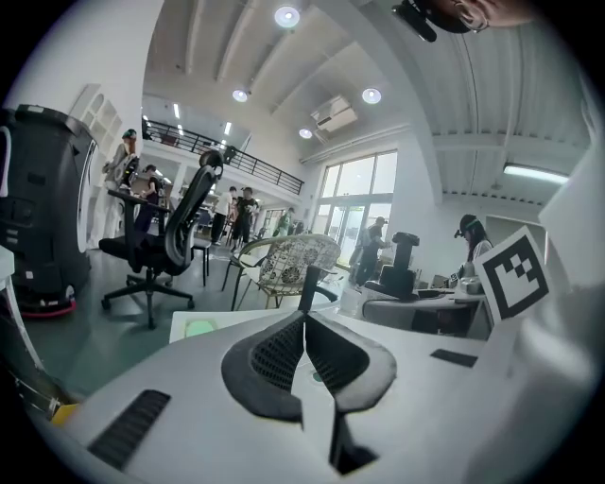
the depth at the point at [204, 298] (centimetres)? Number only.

106.9

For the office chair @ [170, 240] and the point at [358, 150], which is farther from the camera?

point at [358, 150]

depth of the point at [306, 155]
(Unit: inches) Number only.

244.1

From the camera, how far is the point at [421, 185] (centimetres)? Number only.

287.1

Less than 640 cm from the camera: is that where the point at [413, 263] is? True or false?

True.

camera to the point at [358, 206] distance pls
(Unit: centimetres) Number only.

460.4

